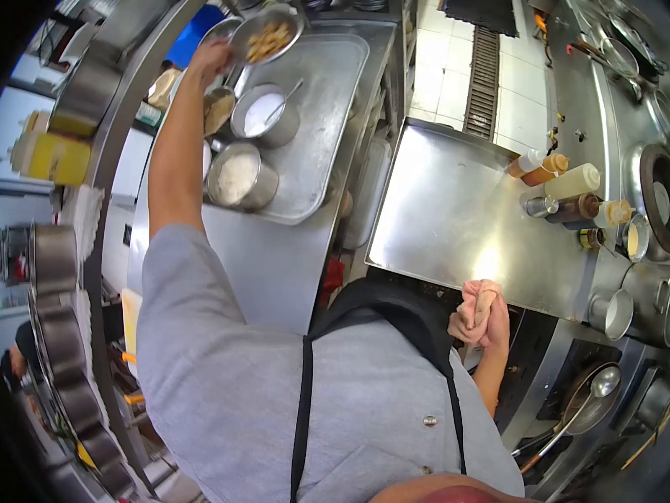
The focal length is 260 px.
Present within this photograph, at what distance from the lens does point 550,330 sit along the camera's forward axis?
542 millimetres

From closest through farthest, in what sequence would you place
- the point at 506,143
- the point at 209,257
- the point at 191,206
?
the point at 209,257 < the point at 191,206 < the point at 506,143

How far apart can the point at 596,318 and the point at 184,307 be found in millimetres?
932

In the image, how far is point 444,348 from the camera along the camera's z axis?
0.321 m

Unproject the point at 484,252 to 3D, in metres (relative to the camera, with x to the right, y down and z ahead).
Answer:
(0.398, 0.000, 0.607)

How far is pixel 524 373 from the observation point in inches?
24.12

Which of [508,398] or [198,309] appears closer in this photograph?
[198,309]

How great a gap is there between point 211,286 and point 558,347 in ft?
2.924

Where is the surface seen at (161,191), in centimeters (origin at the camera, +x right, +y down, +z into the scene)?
(-21.5, -7.4, 25.6)

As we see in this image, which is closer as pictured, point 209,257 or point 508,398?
point 209,257

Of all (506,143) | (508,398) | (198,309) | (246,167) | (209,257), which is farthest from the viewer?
(506,143)

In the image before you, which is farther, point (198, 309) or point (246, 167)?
point (246, 167)

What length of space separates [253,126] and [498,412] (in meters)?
1.139

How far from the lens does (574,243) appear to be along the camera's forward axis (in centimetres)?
53.1

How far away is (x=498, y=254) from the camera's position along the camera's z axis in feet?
1.969

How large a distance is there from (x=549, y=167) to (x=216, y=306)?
2.275 feet

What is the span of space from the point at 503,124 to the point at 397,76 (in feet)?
2.967

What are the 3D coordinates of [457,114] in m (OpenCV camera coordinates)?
(0.719, -0.838, 1.265)

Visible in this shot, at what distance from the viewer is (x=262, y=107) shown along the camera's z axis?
17.53 inches

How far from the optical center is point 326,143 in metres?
0.465

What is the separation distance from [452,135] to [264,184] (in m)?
0.510

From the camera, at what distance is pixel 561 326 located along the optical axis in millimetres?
525

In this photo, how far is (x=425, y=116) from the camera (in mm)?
1308
